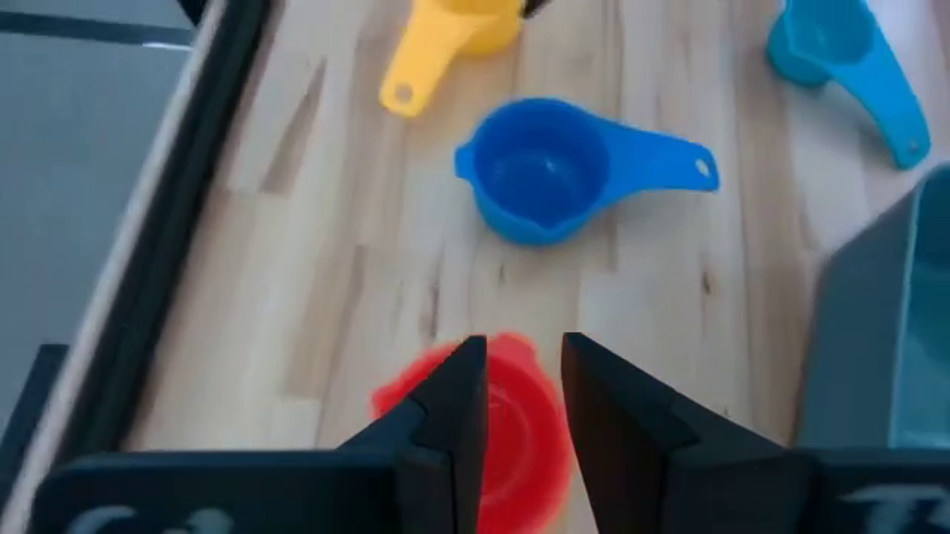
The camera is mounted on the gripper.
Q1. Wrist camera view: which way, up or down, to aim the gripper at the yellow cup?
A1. Up.

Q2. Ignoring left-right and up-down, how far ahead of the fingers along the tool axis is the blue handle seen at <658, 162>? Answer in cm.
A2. Roughly 16.4 cm.

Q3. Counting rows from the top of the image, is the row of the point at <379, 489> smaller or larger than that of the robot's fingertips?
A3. Larger.

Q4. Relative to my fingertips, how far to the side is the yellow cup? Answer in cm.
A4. 2.5 cm to the left.

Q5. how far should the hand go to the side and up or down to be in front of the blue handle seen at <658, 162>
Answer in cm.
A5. 8.5 cm to the right and 2.2 cm up.

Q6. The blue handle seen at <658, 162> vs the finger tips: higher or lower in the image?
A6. Higher.

